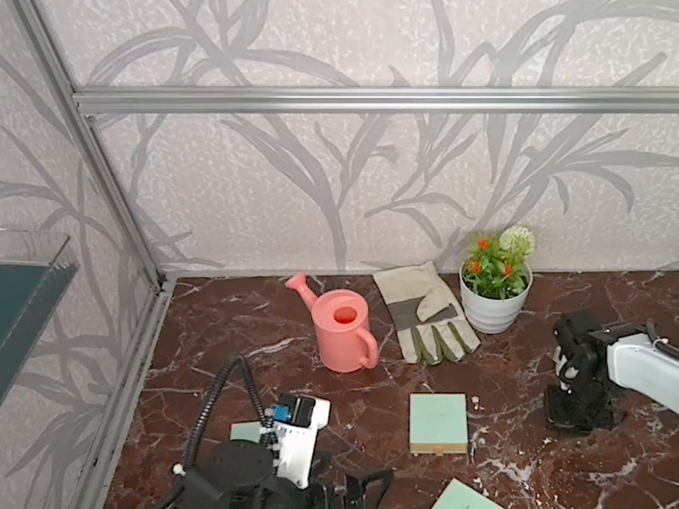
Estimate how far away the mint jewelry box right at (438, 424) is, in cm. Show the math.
Real size ≈ 9.8 cm
Opposite edges: (408, 424), (468, 424)
Apparent size = 468 - 408 = 60 px
Focal length ≈ 600 px
Depth = focal length · real size / apparent size = 600 · 9.8 / 60 = 98.0 cm
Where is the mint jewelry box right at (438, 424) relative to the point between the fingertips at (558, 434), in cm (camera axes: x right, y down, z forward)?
-19.9, -1.9, -1.6
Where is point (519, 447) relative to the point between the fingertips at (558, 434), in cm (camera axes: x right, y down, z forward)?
-6.6, 2.0, -0.6
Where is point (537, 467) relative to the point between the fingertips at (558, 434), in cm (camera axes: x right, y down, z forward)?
-4.1, 4.9, -2.9
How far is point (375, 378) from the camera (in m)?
1.071
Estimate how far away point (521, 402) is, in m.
1.040
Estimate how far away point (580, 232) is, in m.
1.208
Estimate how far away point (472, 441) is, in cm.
98.9
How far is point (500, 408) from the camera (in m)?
1.035
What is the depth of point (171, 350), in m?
1.119
